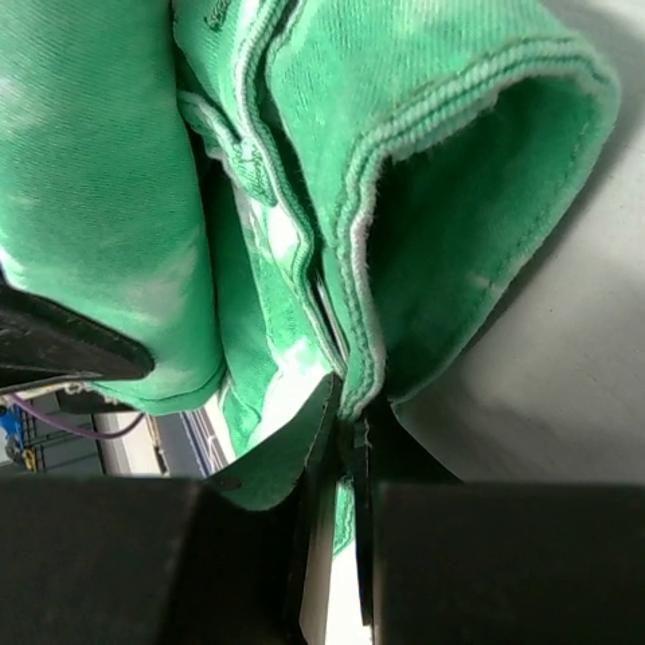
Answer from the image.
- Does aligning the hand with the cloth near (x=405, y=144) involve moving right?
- Yes.
